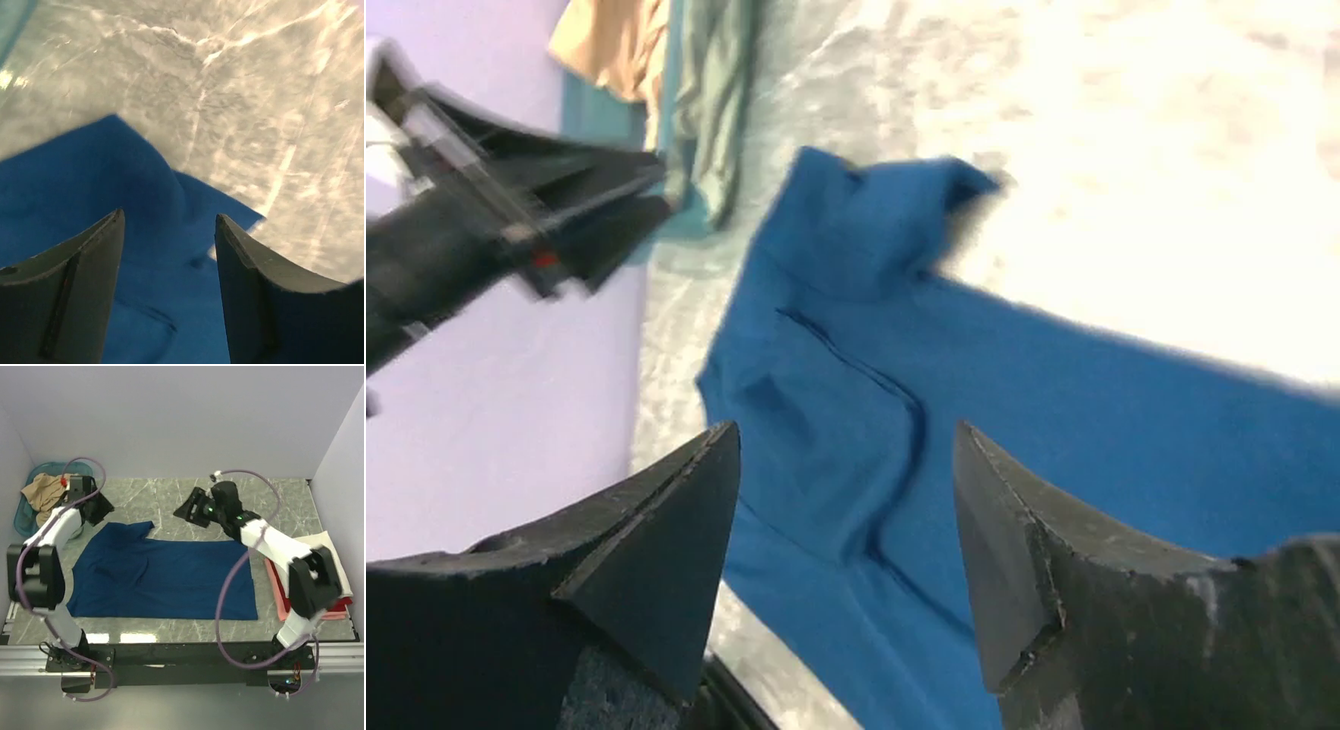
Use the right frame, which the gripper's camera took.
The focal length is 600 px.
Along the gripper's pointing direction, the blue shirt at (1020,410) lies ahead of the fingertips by 10cm.
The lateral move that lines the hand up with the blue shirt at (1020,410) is 9cm to the right.
